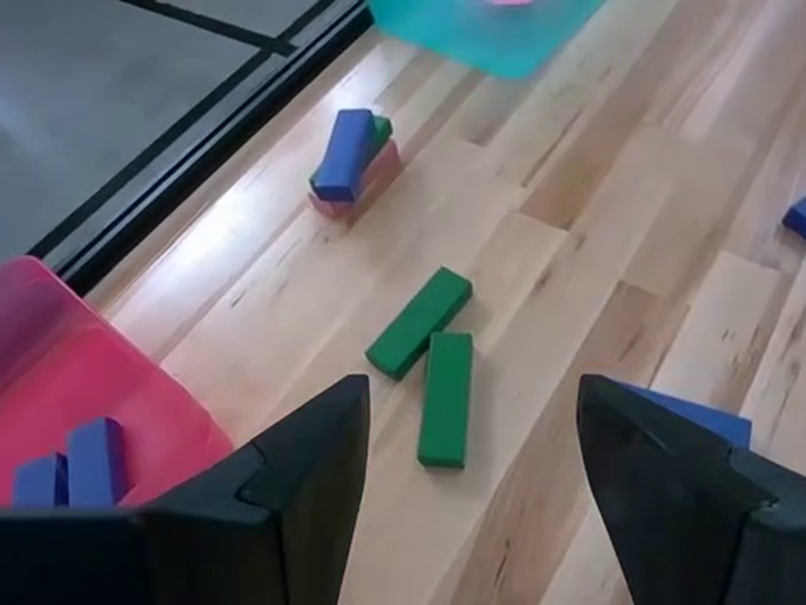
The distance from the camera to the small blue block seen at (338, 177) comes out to 0.353m.
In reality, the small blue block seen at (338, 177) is 0.028m wide.
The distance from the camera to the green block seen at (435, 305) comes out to 0.326m.
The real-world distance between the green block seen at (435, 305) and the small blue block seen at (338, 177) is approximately 0.107m.
